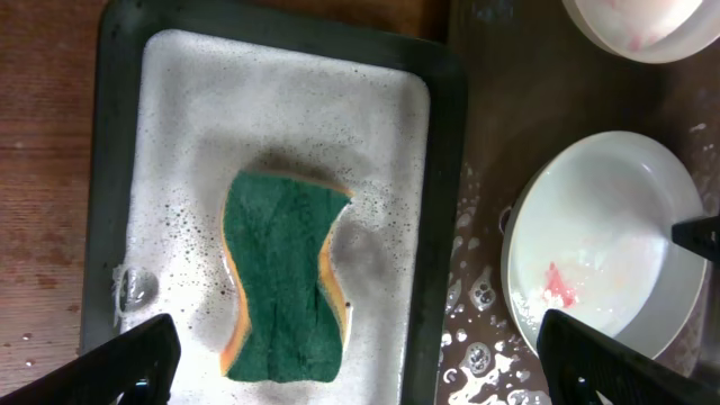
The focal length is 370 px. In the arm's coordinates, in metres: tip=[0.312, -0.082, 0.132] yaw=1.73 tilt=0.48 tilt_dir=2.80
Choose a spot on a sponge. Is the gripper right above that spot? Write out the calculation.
Sponge: pixel (281, 276)
Going straight down, the gripper lands at: (311, 257)
Offset right in the image ≈ -0.016 m
Offset up in the image ≈ -0.010 m
Image right, in the arm's axes = (cos(yaw), sin(yaw)) = (cos(1.73), sin(1.73)) = (-0.159, 0.987)
Image up, in the arm's axes = (-sin(yaw), cos(yaw)) = (-0.987, -0.159)
Move = offset right · image right + offset up · image up = -0.016 · (-0.159, 0.987) + (-0.010) · (-0.987, -0.159) = (0.012, -0.014) m
Goal = tip + move = (0.312, -0.082) + (0.012, -0.014) = (0.324, -0.096) m
Distance to move = √(0.012² + (-0.014)²) = 0.018 m
Lined up (within 0.02 m)? 0.018 < 0.02, so yes
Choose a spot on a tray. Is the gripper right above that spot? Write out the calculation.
Tray: pixel (113, 169)
Going straight down, the gripper lands at: (311, 257)
Offset right in the image ≈ -0.105 m
Offset up in the image ≈ 0.048 m
Image right, in the arm's axes = (cos(yaw), sin(yaw)) = (cos(1.73), sin(1.73)) = (-0.159, 0.987)
Image up, in the arm's axes = (-sin(yaw), cos(yaw)) = (-0.987, -0.159)
Move = offset right · image right + offset up · image up = -0.105 · (-0.159, 0.987) + 0.048 · (-0.987, -0.159) = (-0.031, -0.111) m
Goal = tip + move = (0.312, -0.082) + (-0.031, -0.111) = (0.281, -0.193) m
Distance to move = √((-0.031)² + (-0.111)²) = 0.115 m
Lined up (within 0.02 m)? 0.115 ≥ 0.02, so no
